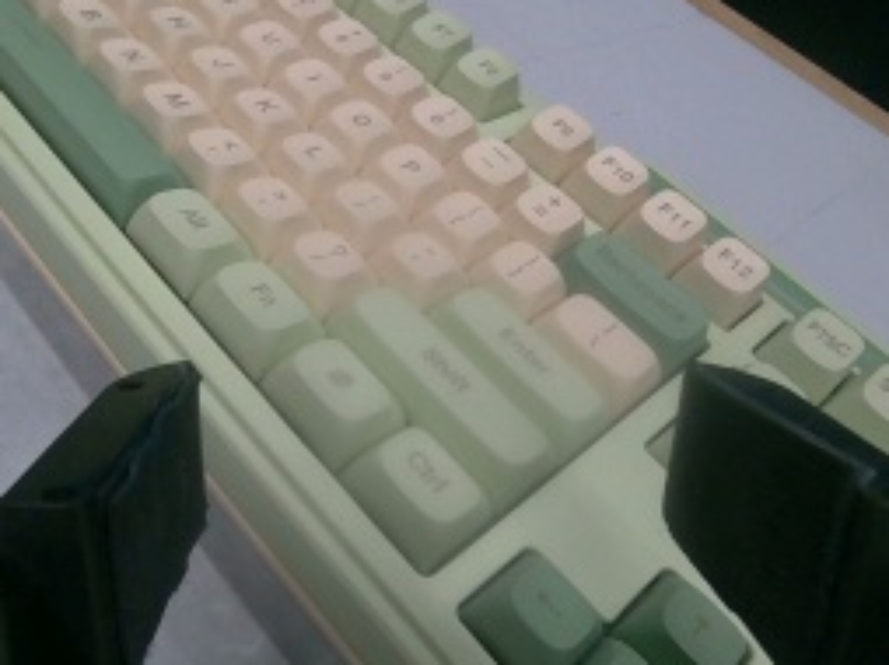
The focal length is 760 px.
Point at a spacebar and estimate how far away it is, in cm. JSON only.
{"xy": [117, 162], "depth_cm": 15.9}
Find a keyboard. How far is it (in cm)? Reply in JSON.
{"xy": [288, 180], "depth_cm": 17.4}
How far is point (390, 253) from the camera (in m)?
0.162
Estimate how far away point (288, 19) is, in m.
0.209
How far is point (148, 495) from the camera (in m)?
0.078
